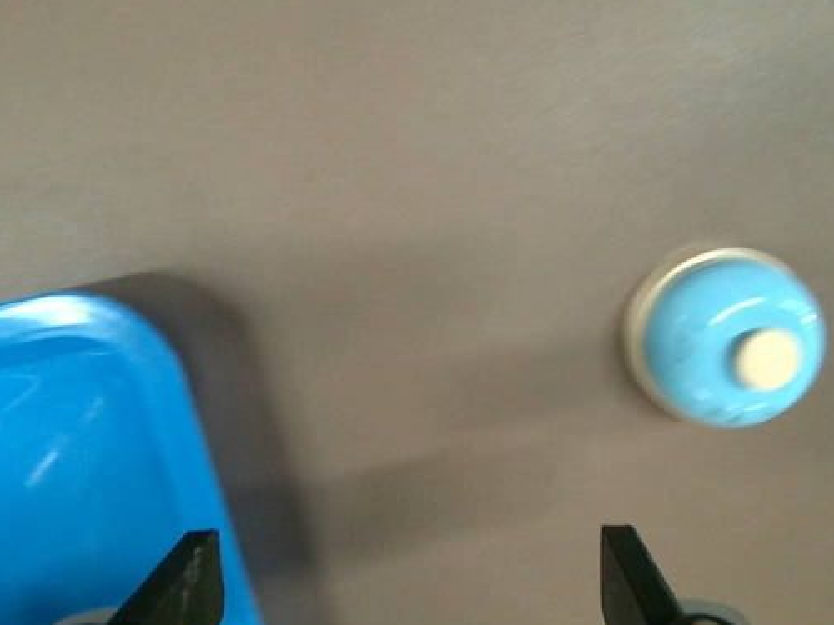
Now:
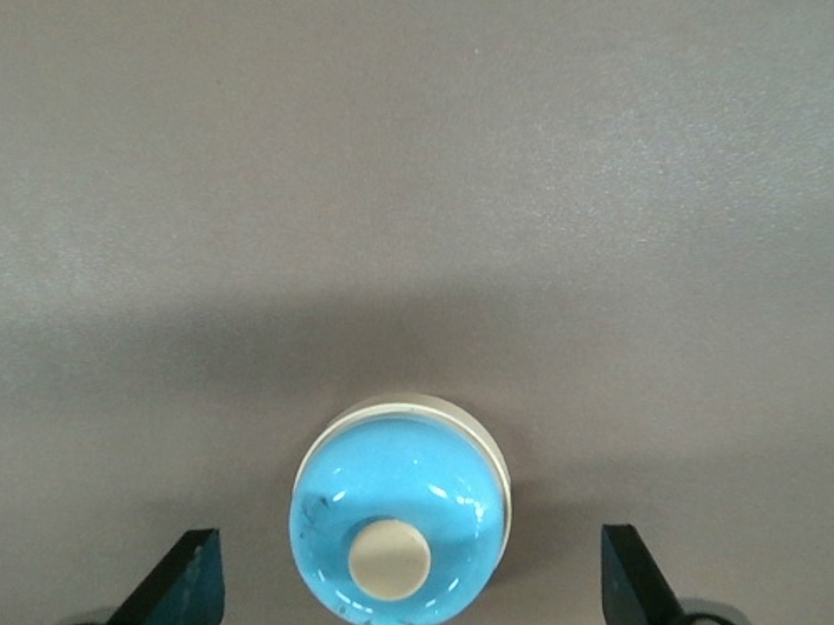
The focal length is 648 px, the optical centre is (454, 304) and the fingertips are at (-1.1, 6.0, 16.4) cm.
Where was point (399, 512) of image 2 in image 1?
[768, 323]
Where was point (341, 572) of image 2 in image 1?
[723, 379]
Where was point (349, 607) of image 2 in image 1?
[729, 406]
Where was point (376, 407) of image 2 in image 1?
[691, 259]
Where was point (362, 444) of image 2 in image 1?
[709, 283]
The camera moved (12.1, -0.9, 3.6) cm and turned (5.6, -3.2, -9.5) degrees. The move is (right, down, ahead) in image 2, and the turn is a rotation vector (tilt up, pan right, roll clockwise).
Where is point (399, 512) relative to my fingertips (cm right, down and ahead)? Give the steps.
Match in image 1: (768, 323)
Lens distortion: small
Without the rotation = (768, 323) rotated by (-5.6, 3.2, 9.5) degrees = (805, 445)
Shift in x = 805 − 399 = 406 px
Pixels from centre = 805 − 454 = 351 px
Depth = (focal length × move right − pixels from centre × move ahead) / shift = (648 × 12.1 − 351 × 3.6) / 406 = (7840.8 − 1263.6) / 406 = 6577.2 / 406 = 16.2 cm
Right of the camera = (x − centre x) × depth / focal length = (399 − 454) × 16.2 / 648 = -1.4 cm
Down from the camera = (y − centre y) × depth / focal length = (512 − 304) × 16.2 / 648 = 5.2 cm
Offset = (right, down, depth) − fingertips = (-1.4, 5.2, 16.2) − (-1.1, 6.0, 16.4) = (-0.3, -0.8, -0.2) cm
Between the fingers? yes
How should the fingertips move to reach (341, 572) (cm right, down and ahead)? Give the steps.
Match in image 1: (723, 379)
Lens distortion: small
Without the rotation = (723, 379) rotated by (-5.6, 3.2, 9.5) degrees = (750, 495)
Shift in x = 750 − 341 = 409 px
Pixels from centre = 750 − 454 = 296 px
Depth = (focal length × move right − pixels from centre × move ahead) / shift = (648 × 12.1 − 296 × 3.6) / 409 = (7840.8 − 1065.6) / 409 = 6775.2 / 409 = 16.6 cm
Right of the camera = (x − centre x) × depth / focal length = (341 − 454) × 16.6 / 648 = -2.9 cm
Down from the camera = (y − centre y) × depth / focal length = (572 − 304) × 16.6 / 648 = 6.9 cm
Offset = (right, down, depth) − fingertips = (-2.9, 6.9, 16.6) − (-1.1, 6.0, 16.4) = (-1.8, 0.9, 0.2) cm
Between the fingers? yes
